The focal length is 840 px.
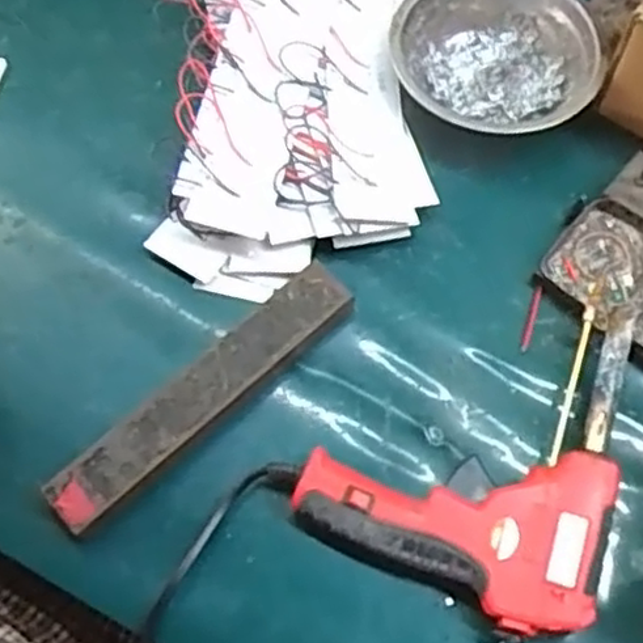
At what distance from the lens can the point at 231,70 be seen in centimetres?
51.7

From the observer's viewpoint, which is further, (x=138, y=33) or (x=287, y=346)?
(x=138, y=33)

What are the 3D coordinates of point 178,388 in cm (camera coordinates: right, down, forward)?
(-7.6, 3.5, 44.5)

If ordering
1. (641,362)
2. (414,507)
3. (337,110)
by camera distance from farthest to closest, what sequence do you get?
(337,110) → (641,362) → (414,507)

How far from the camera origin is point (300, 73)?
0.518 m

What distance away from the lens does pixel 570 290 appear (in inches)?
19.01

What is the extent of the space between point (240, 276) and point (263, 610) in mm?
184

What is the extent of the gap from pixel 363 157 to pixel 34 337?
218 millimetres

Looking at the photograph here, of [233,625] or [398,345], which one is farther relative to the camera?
[398,345]

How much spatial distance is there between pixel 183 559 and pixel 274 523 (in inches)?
1.98

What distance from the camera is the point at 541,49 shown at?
54.8cm

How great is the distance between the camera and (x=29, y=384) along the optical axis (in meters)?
0.471

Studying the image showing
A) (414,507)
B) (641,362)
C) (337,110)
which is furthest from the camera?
(337,110)

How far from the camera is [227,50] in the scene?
523mm

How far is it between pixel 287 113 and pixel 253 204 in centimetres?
6.1

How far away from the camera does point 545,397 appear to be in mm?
458

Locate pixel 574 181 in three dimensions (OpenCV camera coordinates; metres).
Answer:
(0.154, -0.086, 0.519)

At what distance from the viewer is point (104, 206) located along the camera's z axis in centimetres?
50.9

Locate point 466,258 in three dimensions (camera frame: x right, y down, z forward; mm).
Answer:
(86, -37, 500)

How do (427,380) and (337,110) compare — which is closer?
(427,380)

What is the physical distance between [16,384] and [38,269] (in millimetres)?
72

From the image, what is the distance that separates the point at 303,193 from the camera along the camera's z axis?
492mm

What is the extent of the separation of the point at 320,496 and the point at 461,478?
7.2 centimetres
